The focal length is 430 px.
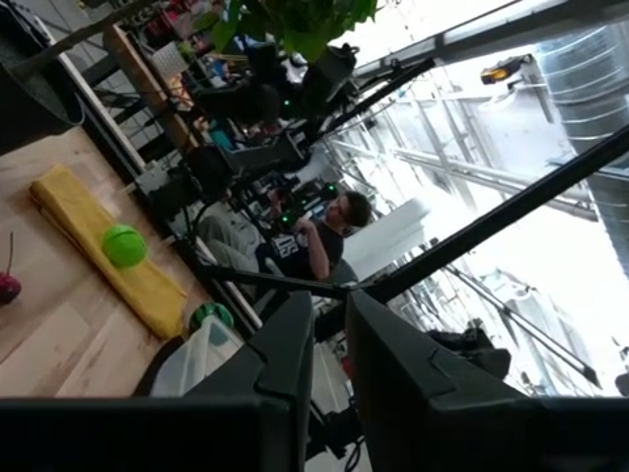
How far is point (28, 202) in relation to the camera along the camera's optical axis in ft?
1.358

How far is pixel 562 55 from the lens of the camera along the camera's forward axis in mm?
2425

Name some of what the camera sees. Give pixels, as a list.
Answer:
- person (315, 247)

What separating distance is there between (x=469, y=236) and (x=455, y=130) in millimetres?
4112

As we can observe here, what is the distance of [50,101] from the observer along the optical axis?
0.397 meters

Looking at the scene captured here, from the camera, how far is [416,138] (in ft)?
16.982

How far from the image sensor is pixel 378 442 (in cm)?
8.1

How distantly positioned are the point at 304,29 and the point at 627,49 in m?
2.592

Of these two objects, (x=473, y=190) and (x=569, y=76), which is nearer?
(x=569, y=76)

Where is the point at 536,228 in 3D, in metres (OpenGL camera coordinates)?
(2.108, 0.068, -4.100)

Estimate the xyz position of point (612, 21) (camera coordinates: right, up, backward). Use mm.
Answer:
(1369, 985, -1997)

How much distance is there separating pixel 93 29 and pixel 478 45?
2762 millimetres

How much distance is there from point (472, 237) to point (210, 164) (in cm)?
48.1

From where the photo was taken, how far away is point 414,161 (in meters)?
5.182

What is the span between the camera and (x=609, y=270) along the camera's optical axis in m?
3.475

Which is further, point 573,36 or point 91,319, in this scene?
point 573,36

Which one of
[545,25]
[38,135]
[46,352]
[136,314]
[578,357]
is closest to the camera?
[46,352]

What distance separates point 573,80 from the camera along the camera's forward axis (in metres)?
2.460
